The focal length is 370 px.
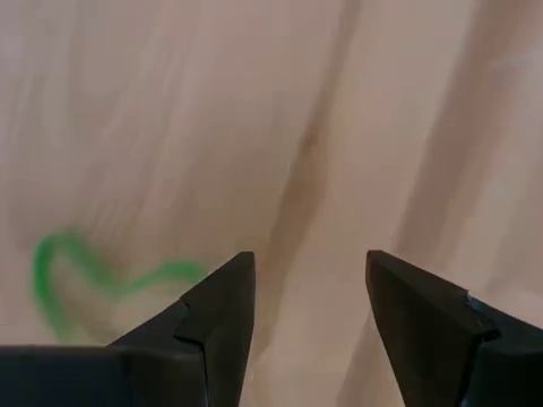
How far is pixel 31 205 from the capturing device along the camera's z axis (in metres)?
0.122

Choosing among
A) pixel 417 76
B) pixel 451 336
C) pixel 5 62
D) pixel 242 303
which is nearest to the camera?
pixel 451 336

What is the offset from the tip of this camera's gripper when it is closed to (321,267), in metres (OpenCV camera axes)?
(0.008, 0.004, 0.031)

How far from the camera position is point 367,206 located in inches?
5.51

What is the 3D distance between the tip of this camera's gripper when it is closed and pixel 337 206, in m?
0.037

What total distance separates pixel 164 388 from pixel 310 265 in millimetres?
100

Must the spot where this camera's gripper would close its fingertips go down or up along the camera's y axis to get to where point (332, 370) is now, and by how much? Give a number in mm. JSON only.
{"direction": "down", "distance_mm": 48}

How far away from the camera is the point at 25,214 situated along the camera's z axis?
0.400 ft

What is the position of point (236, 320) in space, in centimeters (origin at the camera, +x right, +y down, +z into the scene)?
(-0.8, 2.6, 8.1)

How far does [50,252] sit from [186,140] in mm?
60

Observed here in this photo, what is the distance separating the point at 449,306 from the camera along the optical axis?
6.9 centimetres

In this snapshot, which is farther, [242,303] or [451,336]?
[242,303]

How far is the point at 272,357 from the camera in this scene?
0.469ft

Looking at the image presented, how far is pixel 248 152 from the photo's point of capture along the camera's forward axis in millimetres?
130

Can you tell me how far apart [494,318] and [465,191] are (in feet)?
0.304

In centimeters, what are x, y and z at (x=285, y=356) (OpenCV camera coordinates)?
(0.6, 6.0, 14.4)

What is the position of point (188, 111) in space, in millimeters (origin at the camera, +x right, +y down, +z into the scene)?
(-28, -31, 125)

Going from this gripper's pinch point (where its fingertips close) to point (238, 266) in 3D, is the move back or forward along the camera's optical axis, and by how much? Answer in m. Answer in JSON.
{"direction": "back", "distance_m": 0.017}

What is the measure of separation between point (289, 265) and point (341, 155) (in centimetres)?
4.5

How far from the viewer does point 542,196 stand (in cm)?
15.1

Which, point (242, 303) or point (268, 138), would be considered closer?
point (242, 303)

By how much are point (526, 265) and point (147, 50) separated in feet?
0.564

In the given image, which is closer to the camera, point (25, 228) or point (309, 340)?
point (25, 228)

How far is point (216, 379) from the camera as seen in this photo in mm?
66

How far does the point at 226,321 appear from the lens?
2.81 inches

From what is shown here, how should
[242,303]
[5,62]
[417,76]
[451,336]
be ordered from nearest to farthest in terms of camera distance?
[451,336] < [242,303] < [5,62] < [417,76]

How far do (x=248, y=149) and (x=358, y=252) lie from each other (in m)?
0.058
